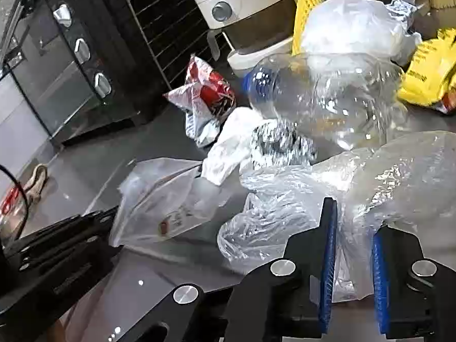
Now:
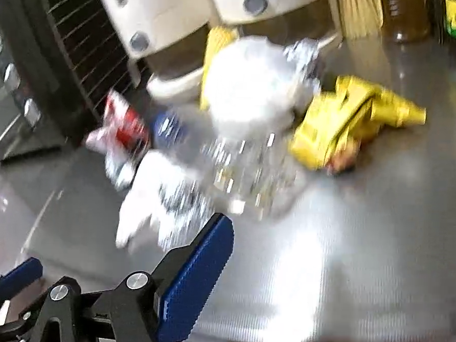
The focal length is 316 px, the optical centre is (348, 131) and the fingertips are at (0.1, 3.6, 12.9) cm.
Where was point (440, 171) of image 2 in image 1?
out of view
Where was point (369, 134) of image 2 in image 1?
out of view
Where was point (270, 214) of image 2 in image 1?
[383, 149]
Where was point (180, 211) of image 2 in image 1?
[279, 153]
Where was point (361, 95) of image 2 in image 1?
out of view
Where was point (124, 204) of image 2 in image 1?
[207, 159]
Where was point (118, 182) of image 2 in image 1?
[201, 139]
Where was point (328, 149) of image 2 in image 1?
[441, 87]
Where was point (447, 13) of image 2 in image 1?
out of view
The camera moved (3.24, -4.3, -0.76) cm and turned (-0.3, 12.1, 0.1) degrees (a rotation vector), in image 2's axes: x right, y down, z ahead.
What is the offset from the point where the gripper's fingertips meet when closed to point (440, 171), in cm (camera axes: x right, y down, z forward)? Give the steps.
Same point in image 1: out of view, so can't triangulate
Depth ≈ 21.5 cm
Right of the camera ≈ 6.5 cm
Down from the camera ≈ 2.8 cm
Offset = (right, down, depth) − fingertips = (6.5, 2.8, 21.5) − (0.1, 3.6, 12.9) = (6.4, -0.8, 8.6) cm
Would the fingertips close on that exact spot? no
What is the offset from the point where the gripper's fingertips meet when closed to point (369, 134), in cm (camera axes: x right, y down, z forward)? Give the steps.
Same point in image 1: out of view, so can't triangulate
Depth ≈ 24.3 cm
Right of the camera = (x − centre x) × depth / focal length = (369 − 348) × 24.3 / 316 = 1.6 cm
Down from the camera = (y − centre y) × depth / focal length = (134 − 131) × 24.3 / 316 = 0.2 cm
Offset = (right, down, depth) − fingertips = (1.6, 0.2, 24.3) − (0.1, 3.6, 12.9) = (1.5, -3.4, 11.4) cm
Would the fingertips close on that exact spot? no
